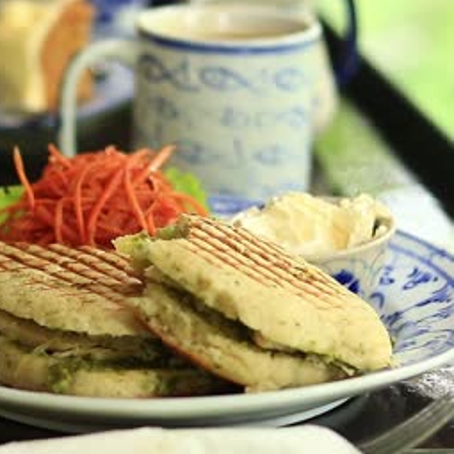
how far away is the toasted sandwich wedge at 45,317 from the camera in this shot
Use inches. Roughly is fine.
=> about 29 inches
how far away is the small blue and white bowl at 351,259 from the camera in this shot
Use inches. Roughly is fine.
=> about 32 inches
how far away is the shredded carrot salad from the camera in this shot
Use inches. Roughly is fine.
=> about 34 inches
how far away is the spot at pixel 64,18 from the camera in this shot
Use inches. Roughly is fine.
=> about 48 inches
how far away is the blue patterned cup at 218,93 from the camera in this shot
Use inches. Roughly is fine.
=> about 39 inches
how far away is the spot at pixel 348,324 from the camera in this shot
Use inches. Roughly is fine.
=> about 28 inches
